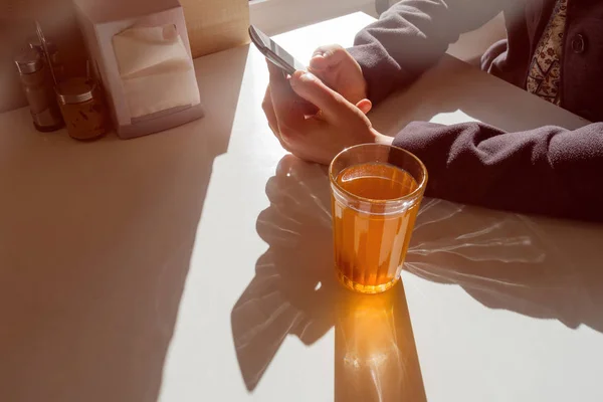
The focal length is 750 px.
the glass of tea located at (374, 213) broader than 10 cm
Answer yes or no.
no
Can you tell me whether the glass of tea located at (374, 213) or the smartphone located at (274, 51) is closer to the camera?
the glass of tea
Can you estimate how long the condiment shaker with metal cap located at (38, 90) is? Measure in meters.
roughly 0.089 m
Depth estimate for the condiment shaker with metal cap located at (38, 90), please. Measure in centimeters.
roughly 79.1 cm
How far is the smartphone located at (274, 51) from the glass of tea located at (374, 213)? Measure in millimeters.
roughly 237 mm
